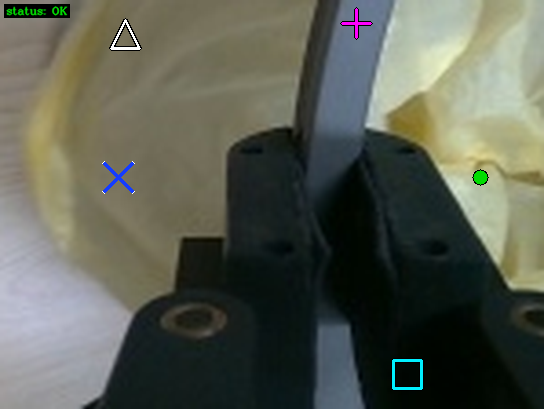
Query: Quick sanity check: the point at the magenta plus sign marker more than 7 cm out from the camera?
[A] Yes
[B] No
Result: A
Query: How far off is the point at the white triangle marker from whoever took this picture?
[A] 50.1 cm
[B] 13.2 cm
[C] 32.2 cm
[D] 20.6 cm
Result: D
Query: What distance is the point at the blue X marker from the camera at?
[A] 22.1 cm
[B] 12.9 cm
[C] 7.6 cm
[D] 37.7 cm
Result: A
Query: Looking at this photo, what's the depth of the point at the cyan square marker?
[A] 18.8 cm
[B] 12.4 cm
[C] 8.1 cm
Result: C
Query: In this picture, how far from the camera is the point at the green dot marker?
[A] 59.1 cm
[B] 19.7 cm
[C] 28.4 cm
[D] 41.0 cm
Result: C
